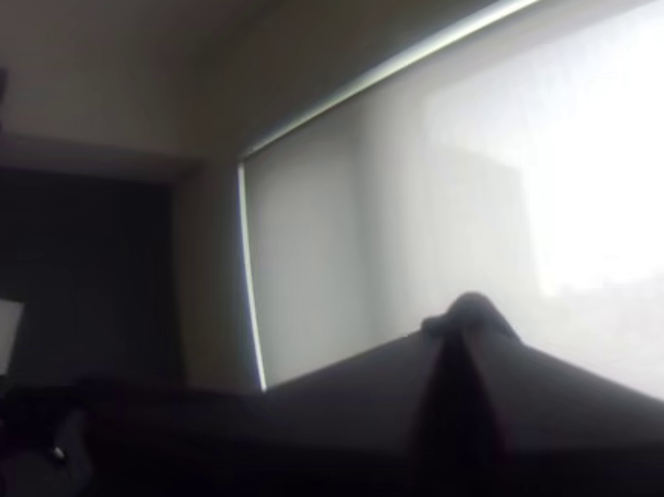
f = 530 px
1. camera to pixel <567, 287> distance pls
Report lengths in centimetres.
82.9
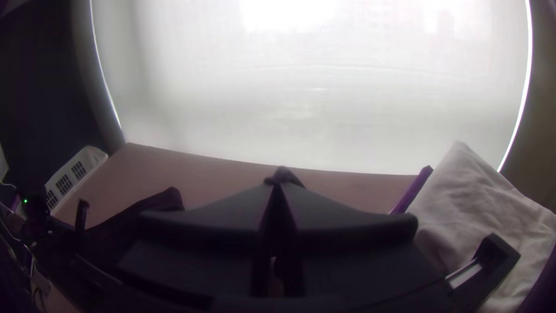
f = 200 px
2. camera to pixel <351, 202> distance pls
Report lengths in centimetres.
34.9
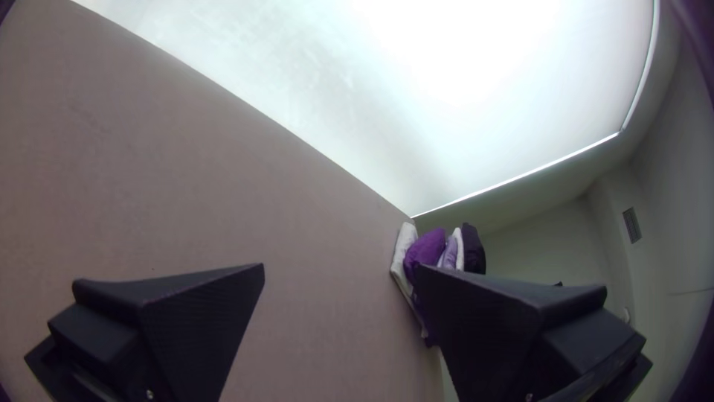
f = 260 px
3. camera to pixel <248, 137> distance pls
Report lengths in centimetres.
32.4
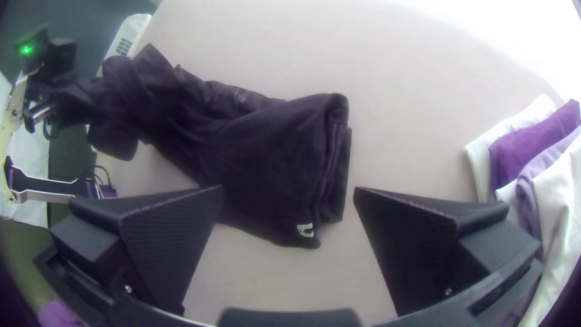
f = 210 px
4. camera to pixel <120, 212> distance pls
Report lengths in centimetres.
4.0
